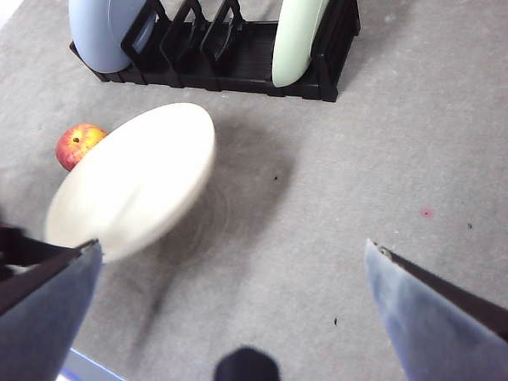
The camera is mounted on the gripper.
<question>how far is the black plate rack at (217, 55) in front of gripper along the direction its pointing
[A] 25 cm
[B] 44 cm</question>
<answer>[B]</answer>
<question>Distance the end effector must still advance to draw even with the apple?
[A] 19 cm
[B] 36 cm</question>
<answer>[B]</answer>
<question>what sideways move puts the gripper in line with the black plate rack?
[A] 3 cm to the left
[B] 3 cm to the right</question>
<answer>[A]</answer>
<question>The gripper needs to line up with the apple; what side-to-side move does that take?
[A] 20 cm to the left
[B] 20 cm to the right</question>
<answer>[A]</answer>
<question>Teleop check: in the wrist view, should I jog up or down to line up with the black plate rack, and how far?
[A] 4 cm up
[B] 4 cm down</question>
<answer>[A]</answer>
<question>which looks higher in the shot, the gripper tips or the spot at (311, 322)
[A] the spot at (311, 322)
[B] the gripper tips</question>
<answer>[B]</answer>
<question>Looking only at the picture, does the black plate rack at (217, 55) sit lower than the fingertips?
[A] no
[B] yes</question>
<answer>[A]</answer>
